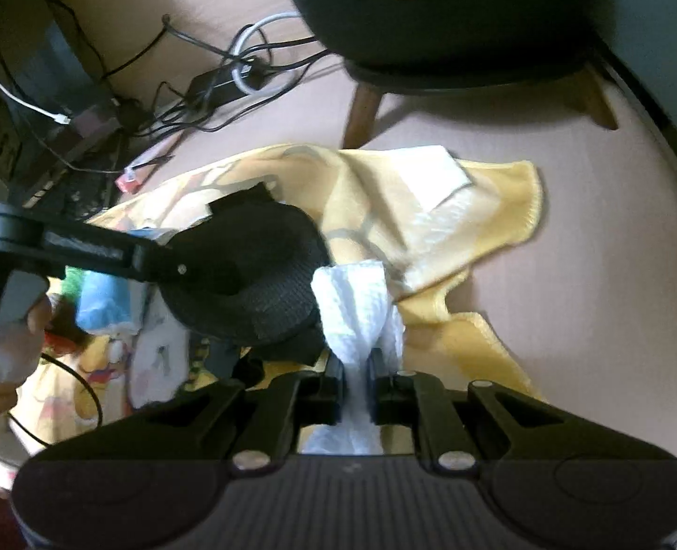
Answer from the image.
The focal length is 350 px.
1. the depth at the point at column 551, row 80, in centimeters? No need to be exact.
roughly 16 cm
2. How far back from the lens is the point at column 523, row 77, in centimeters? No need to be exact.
roughly 16 cm
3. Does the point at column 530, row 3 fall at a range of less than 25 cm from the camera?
yes
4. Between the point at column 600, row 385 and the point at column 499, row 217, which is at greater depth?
the point at column 499, row 217
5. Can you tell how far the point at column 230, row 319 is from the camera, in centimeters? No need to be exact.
roughly 19 cm
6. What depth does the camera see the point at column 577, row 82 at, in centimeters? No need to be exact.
roughly 19 cm
